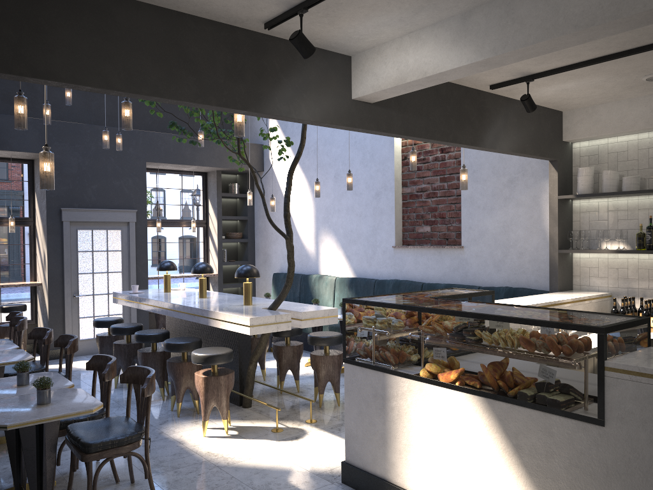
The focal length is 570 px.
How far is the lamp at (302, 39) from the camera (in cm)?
310.9
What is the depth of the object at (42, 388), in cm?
338.1
